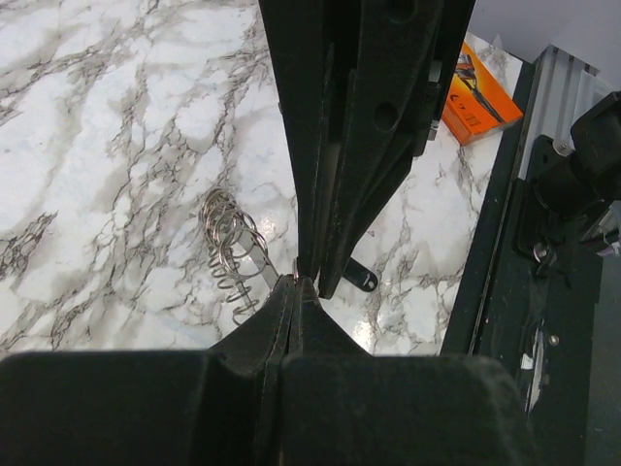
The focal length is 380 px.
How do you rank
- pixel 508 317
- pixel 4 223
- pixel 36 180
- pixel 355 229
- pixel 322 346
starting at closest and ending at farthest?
pixel 322 346, pixel 355 229, pixel 4 223, pixel 36 180, pixel 508 317

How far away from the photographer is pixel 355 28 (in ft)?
0.422

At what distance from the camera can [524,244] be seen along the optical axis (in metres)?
0.436

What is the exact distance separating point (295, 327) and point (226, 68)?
435mm

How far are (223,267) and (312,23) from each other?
26.8 cm

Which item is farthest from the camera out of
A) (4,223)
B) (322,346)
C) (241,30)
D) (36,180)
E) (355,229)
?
(241,30)

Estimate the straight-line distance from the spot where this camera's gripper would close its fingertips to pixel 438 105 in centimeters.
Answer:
9.6

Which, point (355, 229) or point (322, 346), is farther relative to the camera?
point (355, 229)

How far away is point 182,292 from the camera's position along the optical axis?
1.103ft

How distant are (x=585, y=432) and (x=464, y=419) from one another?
45.3 cm

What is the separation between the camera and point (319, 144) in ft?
0.456

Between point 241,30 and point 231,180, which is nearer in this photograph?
point 231,180

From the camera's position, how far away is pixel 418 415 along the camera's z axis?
3.0 centimetres

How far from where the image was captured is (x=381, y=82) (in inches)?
4.61

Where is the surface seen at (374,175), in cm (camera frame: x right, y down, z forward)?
(2.2, -2.3, 13.7)

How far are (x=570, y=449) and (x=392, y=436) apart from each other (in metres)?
0.442

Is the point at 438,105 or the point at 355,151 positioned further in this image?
the point at 438,105

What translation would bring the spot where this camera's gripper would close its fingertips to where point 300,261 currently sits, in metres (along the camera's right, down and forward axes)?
(0.001, -0.009, 0.013)

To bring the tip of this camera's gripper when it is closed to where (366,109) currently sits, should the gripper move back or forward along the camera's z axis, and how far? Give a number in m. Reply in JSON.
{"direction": "back", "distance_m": 0.026}

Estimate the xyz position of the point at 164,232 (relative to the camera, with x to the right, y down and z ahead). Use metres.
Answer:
(-0.139, -0.005, 0.355)

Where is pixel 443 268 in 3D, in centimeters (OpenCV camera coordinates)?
(14.0, 3.3, 40.7)

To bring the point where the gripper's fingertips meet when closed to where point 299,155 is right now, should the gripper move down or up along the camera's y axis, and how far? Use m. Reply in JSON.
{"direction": "up", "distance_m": 0.049}

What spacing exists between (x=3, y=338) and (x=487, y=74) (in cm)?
61.4

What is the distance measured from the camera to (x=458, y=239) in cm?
42.7

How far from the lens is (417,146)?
0.167m

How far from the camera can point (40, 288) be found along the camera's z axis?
0.311m

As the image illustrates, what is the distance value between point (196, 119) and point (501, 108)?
389mm
